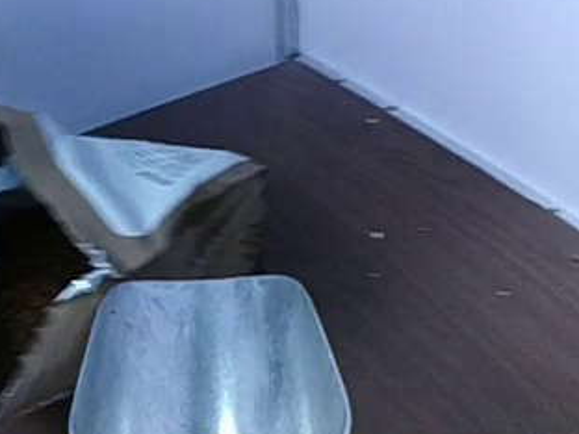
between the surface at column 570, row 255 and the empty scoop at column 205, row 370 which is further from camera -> Looks like the surface at column 570, row 255.
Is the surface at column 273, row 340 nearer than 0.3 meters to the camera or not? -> yep
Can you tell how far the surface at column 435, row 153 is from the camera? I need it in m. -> I'd estimate 0.732 meters.
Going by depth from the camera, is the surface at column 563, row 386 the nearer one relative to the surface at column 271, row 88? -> yep
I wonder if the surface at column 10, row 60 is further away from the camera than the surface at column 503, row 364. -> yep
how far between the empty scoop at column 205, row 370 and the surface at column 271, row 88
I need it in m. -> They're about 0.748 meters apart.
